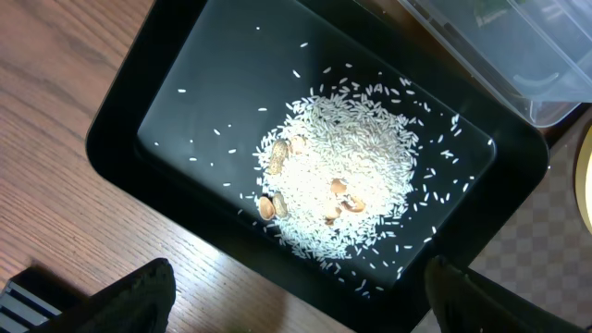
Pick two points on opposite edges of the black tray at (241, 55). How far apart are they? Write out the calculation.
Actual size ≈ 27.1 cm
Edge pixels: (140, 34), (481, 247)
Size in pixels = √((481 − 140)² + (247 − 34)²) = 402 px
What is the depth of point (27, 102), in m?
0.242
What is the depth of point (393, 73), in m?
0.224
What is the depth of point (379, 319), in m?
0.244
